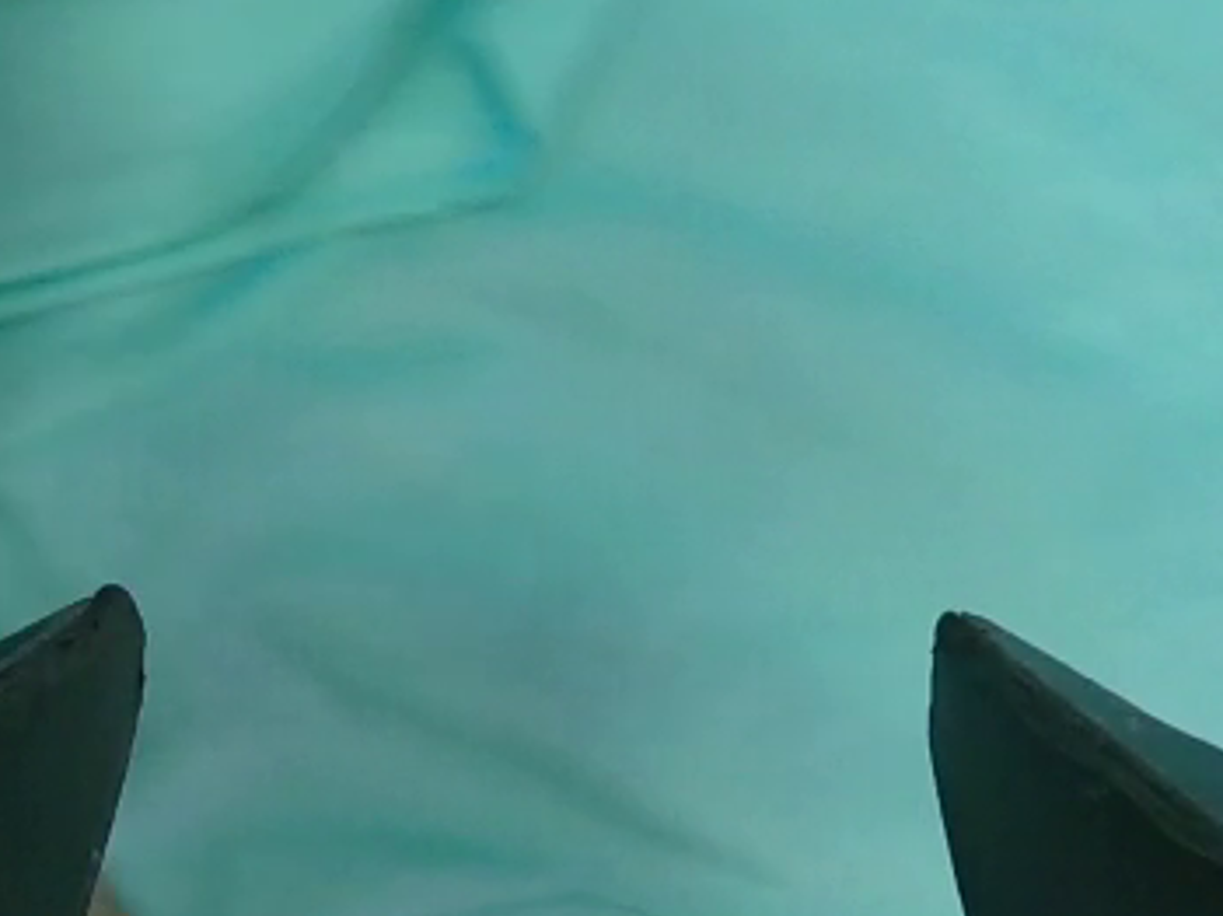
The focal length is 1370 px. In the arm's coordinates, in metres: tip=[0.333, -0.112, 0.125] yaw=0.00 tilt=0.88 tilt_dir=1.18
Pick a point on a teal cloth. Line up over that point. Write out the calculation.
Teal cloth: at (1067, 159)
Where the gripper would land: (303, 516)
Offset right in the picture: about 0.171 m
Offset up in the picture: about 0.076 m
Picture right, in the arm's axes = (cos(yaw), sin(yaw)) = (cos(0.00), sin(0.00)) = (1.000, 0.000)
Picture up, in the arm's axes = (-sin(yaw), cos(yaw)) = (0.000, 1.000)
Move = offset right * picture right + offset up * picture up = 0.171 * (1.000, 0.000) + 0.076 * (0.000, 1.000) = (0.171, 0.076) m
Target = tip + move = (0.333, -0.112) + (0.171, 0.076) = (0.504, -0.036) m
Distance to move = sqrt(0.171^2 + 0.076^2) = 0.187 m
Already lined up (within 0.02 m)? 0.187 >= 0.02, so no
